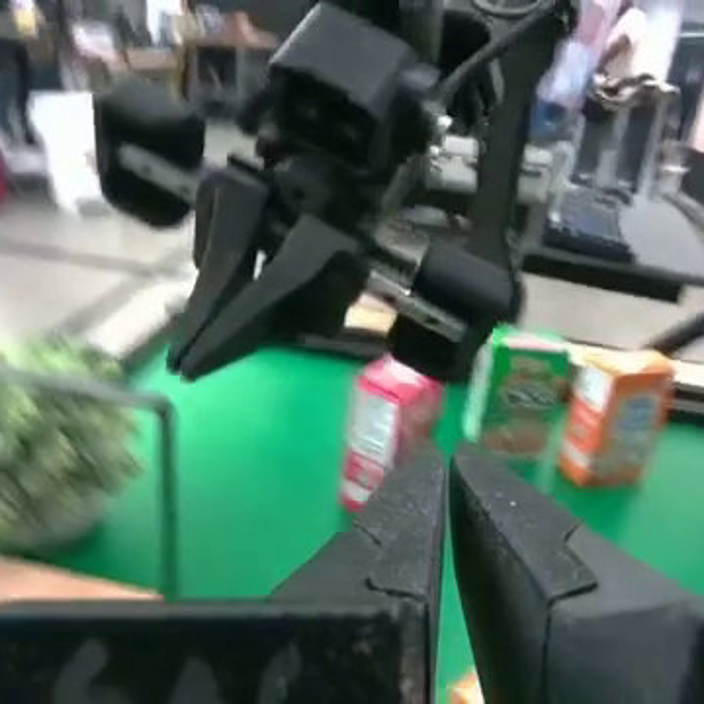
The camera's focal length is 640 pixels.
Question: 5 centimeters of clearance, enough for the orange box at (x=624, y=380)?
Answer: no

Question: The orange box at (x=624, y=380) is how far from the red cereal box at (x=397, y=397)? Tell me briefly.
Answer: Around 21.0 centimeters.

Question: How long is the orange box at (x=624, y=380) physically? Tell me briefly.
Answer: Somewhere around 12.5 centimeters.

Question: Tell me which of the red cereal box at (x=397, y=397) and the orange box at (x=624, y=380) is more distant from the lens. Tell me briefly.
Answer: The orange box is farther.

